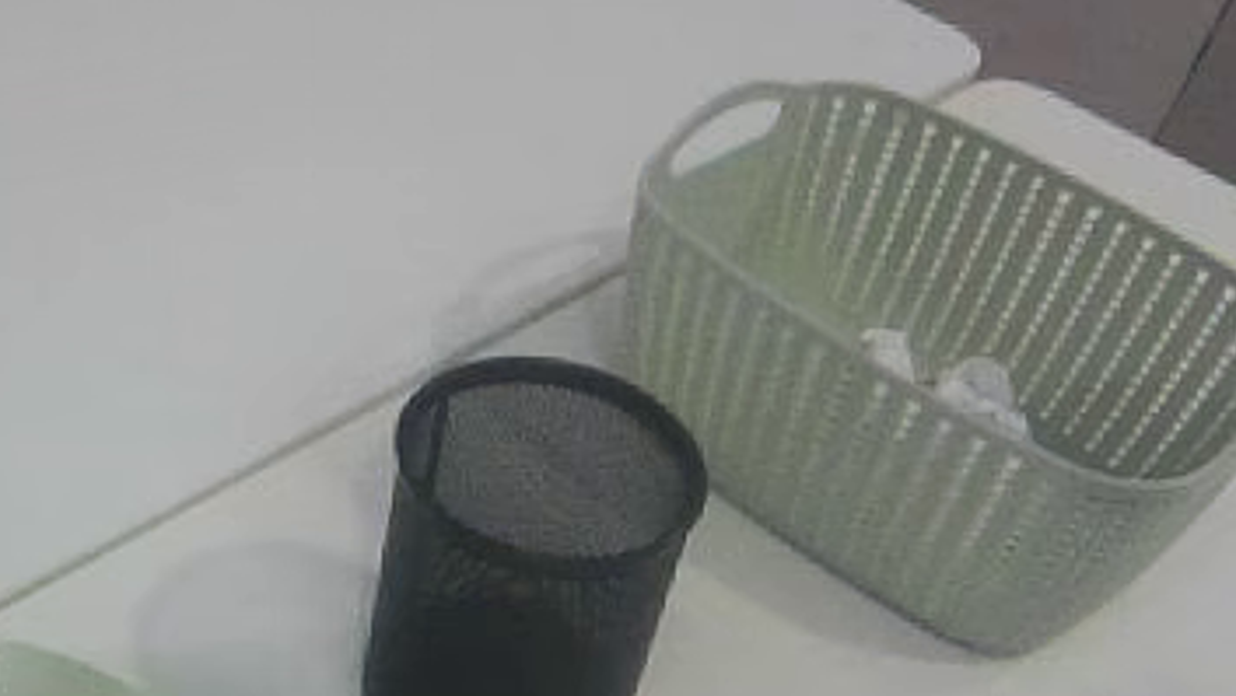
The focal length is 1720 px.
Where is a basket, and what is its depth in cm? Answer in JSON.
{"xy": [873, 215], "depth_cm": 66.6}
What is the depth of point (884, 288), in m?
0.676
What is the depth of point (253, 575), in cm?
54.9
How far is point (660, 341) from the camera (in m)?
0.589
